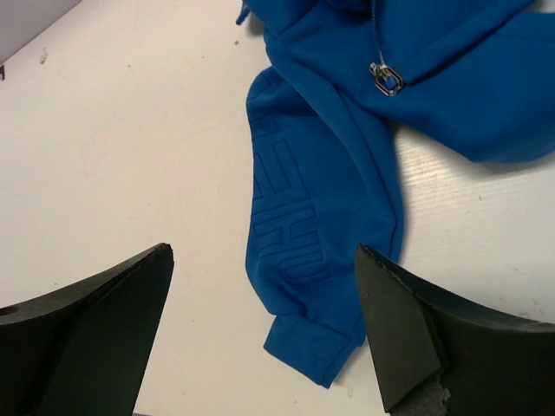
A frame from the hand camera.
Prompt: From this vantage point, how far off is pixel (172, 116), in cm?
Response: Depth: 48.1 cm.

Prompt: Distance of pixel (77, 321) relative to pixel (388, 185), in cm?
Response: Approximately 27.8 cm.

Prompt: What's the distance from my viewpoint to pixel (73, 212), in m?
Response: That's 0.596 m.

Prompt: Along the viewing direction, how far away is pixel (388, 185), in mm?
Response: That's 309 mm.

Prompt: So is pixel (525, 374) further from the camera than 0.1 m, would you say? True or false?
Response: False

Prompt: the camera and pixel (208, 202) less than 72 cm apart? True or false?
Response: True

